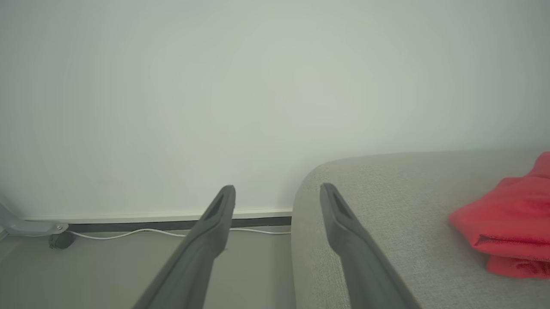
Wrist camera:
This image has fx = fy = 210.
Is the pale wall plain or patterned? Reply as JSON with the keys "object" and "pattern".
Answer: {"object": "wall", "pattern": "plain"}
Would you say pixel x=313, y=65 or pixel x=94, y=293 is farther from the camera? Reply in plain English.
Answer: Of pixel x=313, y=65 and pixel x=94, y=293, the one with the larger depth is pixel x=94, y=293.
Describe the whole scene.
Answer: Two dark gripper fingers reach in from the bottom of the view, in front of a plain pale wall. On the right is a rounded piece of grey upholstered furniture with a folded red fabric item on it. To the left, a thin white cable runs along the floor by the base of the wall.
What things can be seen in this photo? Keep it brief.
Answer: Gripper fingers, grey upholstered furniture, red fabric, white cable, wall, floor
Check which of pixel x=104, y=218 and pixel x=406, y=77 is farther from the camera. Reply in plain English.
Answer: Of pixel x=104, y=218 and pixel x=406, y=77, the more remote from the camera is pixel x=104, y=218.
please estimate depth for the grey seat at x=386, y=223
Reply in plain English.
Answer: The picture puts the grey seat at x=386, y=223 at a depth of 10.4 inches.
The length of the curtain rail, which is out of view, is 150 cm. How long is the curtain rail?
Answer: 150 cm
